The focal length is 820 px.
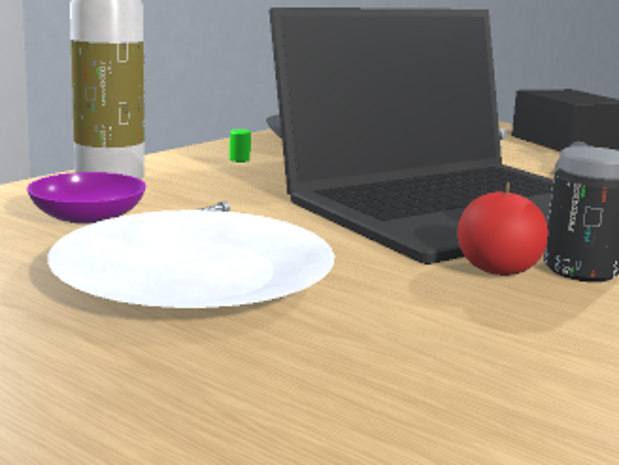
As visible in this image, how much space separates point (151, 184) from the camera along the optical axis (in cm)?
88.1

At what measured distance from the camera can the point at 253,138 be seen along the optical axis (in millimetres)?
1132

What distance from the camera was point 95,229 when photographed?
2.216 feet

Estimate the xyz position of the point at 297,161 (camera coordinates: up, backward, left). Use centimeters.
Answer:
(7.2, -83.4, 1.3)

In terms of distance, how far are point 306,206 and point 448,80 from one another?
0.854 ft

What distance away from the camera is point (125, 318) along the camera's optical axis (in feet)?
1.82

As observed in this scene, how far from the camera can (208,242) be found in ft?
2.28

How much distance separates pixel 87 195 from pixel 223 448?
442 mm

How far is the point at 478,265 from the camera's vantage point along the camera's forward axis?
655 mm

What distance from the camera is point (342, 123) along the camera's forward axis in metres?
0.86

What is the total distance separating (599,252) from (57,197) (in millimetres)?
489

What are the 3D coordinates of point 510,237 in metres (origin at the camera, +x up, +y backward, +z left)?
(-0.003, -0.631, -0.154)

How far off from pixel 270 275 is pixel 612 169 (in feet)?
0.90

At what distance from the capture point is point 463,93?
961 mm

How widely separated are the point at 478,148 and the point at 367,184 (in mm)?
182

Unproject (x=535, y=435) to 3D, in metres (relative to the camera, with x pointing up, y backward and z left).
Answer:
(-0.107, -0.441, -0.119)

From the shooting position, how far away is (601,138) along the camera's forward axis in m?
1.14
